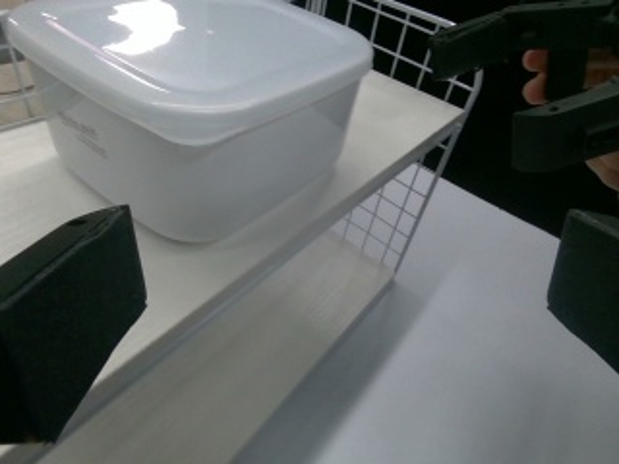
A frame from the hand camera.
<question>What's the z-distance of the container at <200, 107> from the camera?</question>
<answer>0.13 m</answer>
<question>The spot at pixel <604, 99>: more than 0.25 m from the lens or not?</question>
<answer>No</answer>
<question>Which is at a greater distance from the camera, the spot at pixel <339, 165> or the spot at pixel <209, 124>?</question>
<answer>The spot at pixel <339, 165></answer>
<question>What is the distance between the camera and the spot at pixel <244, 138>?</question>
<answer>0.15 m</answer>
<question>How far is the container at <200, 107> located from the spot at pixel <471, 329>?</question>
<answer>0.38 m</answer>
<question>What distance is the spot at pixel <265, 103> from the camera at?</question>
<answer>0.14 m</answer>
